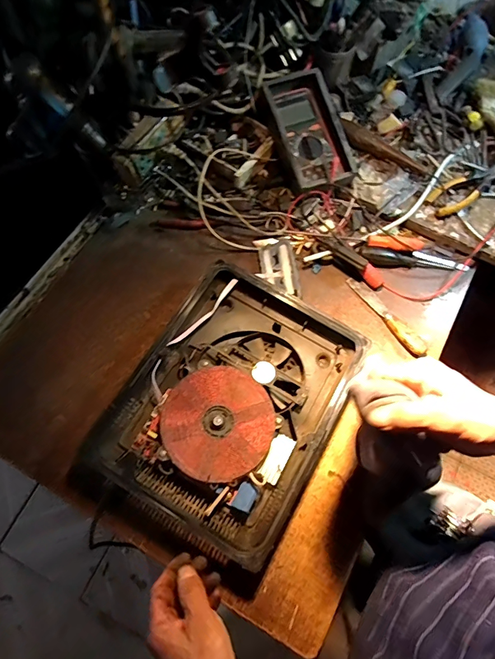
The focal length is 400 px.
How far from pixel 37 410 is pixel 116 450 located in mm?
127

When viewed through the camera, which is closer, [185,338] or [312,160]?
[185,338]

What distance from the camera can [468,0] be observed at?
0.768 m

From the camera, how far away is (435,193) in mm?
669

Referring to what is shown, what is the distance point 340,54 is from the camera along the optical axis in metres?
0.721

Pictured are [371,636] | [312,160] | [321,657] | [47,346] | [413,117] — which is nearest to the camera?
[371,636]

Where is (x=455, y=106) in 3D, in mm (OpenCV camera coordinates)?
(380, -408, 733)

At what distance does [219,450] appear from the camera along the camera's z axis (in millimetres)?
516

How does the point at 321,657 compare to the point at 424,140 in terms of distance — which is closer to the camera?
the point at 321,657

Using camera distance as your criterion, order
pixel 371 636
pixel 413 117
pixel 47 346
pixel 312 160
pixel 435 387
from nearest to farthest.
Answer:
pixel 435 387 → pixel 371 636 → pixel 47 346 → pixel 312 160 → pixel 413 117

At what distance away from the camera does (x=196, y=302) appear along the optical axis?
0.597 metres

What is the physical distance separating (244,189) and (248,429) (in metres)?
0.412

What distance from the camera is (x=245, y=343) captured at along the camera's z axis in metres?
0.589

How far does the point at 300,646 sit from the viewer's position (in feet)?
1.581

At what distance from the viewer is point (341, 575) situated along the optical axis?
1.687 feet

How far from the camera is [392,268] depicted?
0.668 meters

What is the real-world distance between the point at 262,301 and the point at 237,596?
39.1 cm

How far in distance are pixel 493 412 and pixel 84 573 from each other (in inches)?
46.40

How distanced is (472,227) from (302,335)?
0.345 m

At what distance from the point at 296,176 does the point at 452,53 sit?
0.457 metres

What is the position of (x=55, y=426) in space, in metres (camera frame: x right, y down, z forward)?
(-0.262, 0.132, 0.550)

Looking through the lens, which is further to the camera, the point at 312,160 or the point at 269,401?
the point at 312,160

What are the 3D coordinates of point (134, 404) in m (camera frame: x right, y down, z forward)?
(-0.155, 0.104, 0.552)
